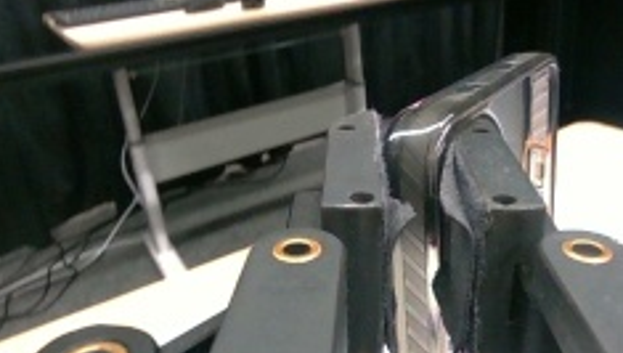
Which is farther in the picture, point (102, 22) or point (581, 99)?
point (581, 99)

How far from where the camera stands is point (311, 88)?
2.307 m

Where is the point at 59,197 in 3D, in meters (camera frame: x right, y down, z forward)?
(-0.854, 0.074, 2.059)

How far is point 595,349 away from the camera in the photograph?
0.191ft

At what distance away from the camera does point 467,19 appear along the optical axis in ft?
8.667

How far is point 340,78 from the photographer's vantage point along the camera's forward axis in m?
2.360

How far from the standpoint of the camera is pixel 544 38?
4.891ft

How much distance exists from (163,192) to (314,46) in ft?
2.605

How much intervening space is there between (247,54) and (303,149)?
531mm

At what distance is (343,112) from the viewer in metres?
2.037

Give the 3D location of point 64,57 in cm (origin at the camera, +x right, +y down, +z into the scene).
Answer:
(-41.7, -20.3, 103.1)

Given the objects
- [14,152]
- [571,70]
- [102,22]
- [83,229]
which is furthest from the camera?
[83,229]

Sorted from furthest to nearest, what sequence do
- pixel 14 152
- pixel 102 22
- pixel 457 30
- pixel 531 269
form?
pixel 457 30 → pixel 14 152 → pixel 102 22 → pixel 531 269

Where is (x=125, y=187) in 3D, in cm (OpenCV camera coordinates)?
(-66.0, 3.9, 214.5)

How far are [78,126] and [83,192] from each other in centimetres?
23.9

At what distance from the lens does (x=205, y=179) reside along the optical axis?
7.531ft

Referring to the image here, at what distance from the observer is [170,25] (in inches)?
50.99

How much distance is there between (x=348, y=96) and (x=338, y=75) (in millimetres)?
397

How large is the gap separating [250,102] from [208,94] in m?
0.165

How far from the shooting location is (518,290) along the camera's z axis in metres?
0.082

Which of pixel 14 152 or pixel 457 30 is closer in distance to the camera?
pixel 14 152

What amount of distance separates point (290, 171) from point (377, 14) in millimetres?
1097

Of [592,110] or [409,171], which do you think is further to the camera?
[592,110]
